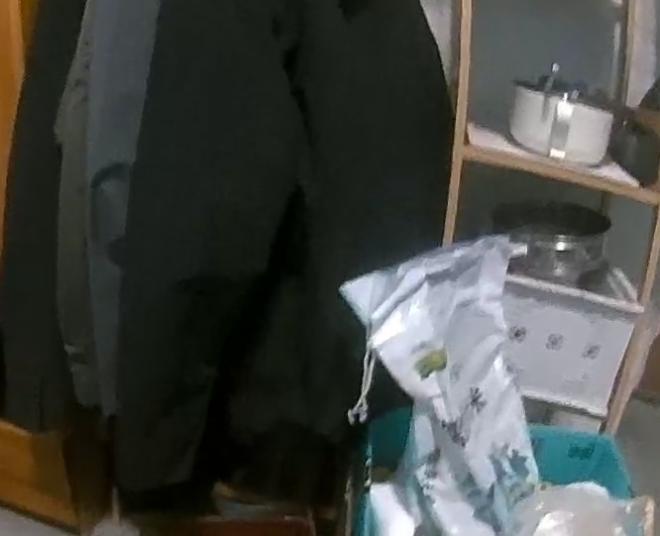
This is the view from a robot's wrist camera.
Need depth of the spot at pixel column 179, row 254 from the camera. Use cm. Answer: 57.7 centimetres
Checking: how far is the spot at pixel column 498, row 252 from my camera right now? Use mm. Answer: 672 millimetres
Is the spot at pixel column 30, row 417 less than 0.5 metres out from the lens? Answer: No
